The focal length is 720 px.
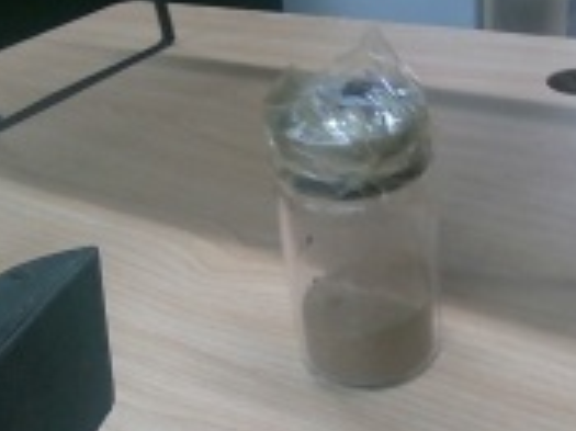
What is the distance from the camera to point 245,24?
0.880 meters

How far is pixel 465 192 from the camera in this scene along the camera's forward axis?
468 mm

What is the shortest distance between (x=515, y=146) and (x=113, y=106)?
0.381m

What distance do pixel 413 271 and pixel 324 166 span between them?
66mm

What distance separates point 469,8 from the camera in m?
1.739

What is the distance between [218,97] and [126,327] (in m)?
0.331

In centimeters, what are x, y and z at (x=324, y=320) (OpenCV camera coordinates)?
(1.6, 4.6, 31.3)

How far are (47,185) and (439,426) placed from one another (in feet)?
1.244

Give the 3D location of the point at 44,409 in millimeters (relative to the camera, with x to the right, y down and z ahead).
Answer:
(-27, 22, 82)

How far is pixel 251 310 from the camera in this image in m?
0.393

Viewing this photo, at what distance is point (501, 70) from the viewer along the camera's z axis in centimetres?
63.9

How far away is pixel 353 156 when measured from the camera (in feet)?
0.872

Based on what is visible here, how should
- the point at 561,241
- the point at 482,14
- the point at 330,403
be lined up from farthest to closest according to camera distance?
1. the point at 482,14
2. the point at 561,241
3. the point at 330,403

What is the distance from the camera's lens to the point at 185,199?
51.7 centimetres

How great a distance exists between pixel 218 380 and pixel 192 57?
1.695 ft

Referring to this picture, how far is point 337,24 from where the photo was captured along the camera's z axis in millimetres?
829

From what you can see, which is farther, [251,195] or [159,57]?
[159,57]

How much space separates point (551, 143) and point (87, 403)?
474 mm

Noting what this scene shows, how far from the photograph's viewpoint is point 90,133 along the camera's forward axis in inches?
25.45

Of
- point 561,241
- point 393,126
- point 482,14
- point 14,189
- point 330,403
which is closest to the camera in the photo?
point 393,126

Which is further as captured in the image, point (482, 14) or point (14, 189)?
point (482, 14)

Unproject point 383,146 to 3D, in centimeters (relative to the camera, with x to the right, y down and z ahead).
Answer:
(3.6, -2.6, 26.5)
